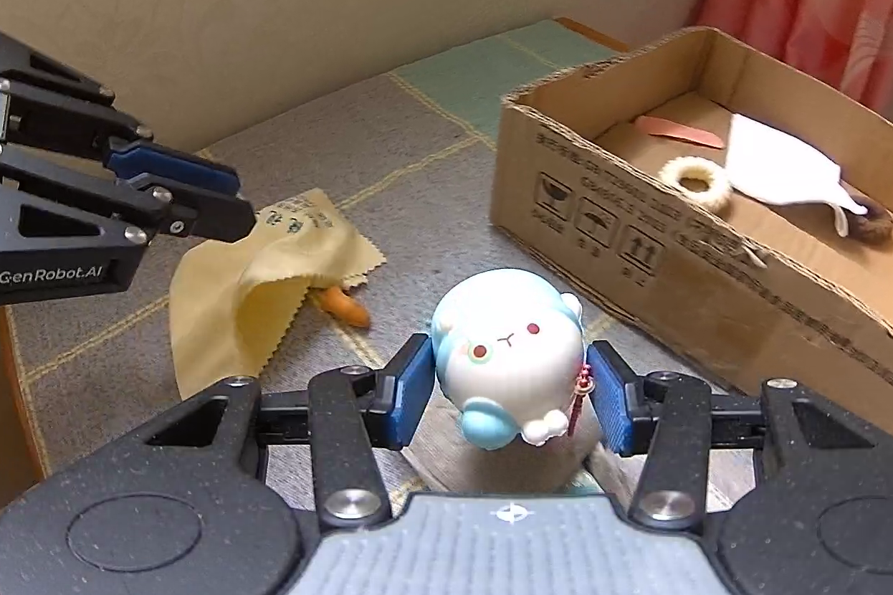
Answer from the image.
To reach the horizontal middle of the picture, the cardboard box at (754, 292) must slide left.
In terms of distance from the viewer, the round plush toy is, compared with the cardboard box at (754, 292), closer.
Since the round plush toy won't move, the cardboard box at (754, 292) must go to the left in the image to meet it.
